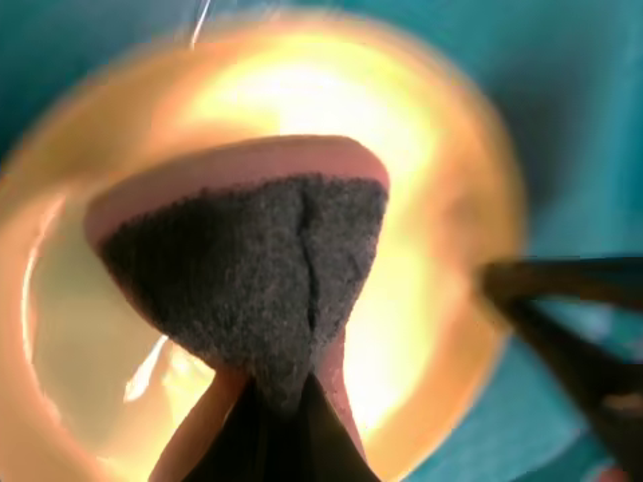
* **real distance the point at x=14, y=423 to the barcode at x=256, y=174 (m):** not in the image
* **direct distance the point at x=586, y=186–the point at x=243, y=103 (m):** 0.160
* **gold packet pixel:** gold packet not visible
* **depth of the point at x=248, y=115 (m):** 0.136
